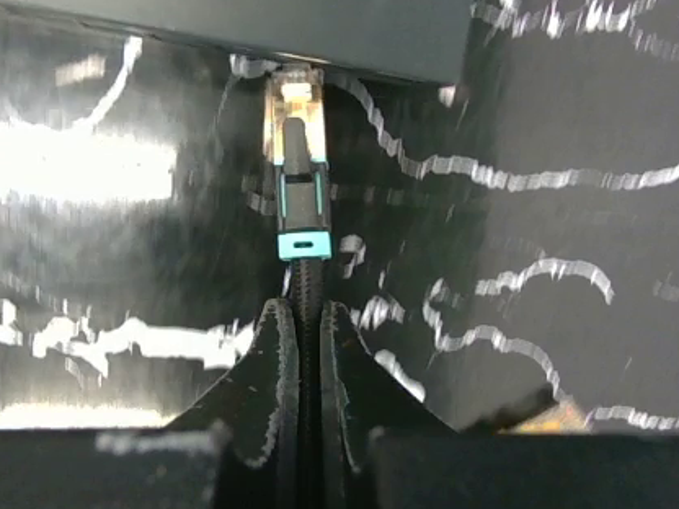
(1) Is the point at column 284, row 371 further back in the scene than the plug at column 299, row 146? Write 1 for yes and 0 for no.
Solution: 0
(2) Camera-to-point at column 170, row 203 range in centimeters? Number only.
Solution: 15.5
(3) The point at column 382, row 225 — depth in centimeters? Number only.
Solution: 16.5
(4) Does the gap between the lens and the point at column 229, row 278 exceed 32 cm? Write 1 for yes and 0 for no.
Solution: 0
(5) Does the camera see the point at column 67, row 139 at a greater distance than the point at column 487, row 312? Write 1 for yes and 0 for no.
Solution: 0
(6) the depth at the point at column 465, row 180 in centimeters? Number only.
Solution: 16.7
